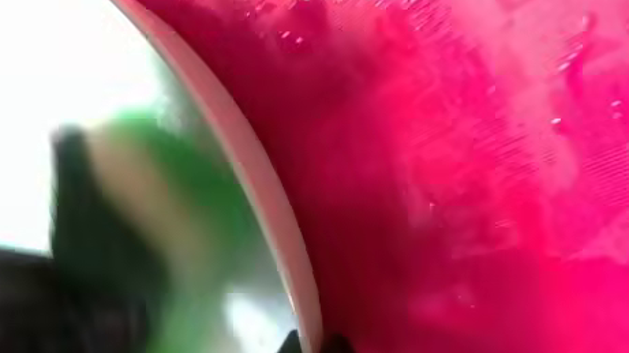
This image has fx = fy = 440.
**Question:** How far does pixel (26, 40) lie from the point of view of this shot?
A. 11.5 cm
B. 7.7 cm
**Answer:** A

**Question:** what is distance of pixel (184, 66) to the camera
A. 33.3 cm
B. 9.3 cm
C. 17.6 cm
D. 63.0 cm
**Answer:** B

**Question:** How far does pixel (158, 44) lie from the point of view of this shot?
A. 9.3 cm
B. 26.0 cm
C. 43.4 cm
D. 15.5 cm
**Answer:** A

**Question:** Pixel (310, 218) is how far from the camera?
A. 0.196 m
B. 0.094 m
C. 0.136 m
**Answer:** B

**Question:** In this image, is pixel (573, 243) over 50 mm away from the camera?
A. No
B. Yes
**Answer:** B

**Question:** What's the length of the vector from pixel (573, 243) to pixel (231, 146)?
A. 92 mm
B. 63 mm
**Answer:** B

